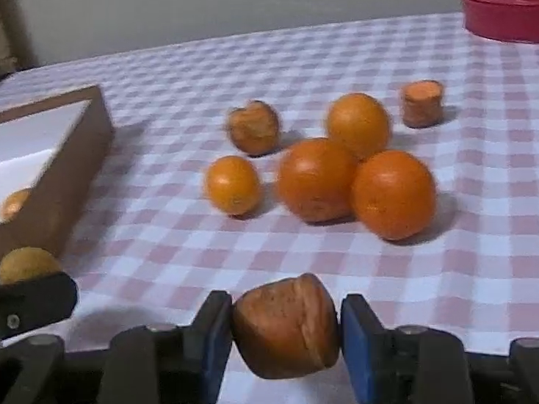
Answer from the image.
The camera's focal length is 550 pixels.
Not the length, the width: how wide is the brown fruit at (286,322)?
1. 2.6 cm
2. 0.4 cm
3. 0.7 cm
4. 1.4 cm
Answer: 1
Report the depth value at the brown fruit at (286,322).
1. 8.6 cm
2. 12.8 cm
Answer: 2
